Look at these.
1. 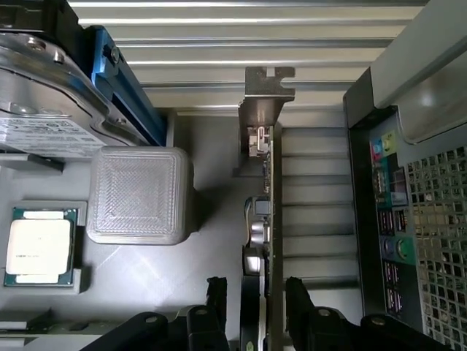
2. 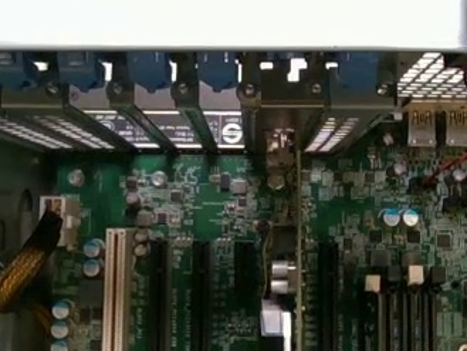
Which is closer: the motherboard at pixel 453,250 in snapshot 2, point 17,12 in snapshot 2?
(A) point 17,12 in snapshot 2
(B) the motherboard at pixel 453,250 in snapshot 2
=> A
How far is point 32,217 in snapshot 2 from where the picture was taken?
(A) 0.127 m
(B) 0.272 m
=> B
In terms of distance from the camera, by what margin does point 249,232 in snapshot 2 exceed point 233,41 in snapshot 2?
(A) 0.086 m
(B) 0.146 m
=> B
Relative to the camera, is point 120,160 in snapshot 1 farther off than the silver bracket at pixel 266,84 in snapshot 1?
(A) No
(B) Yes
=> A
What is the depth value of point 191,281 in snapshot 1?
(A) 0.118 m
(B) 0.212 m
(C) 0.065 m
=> B
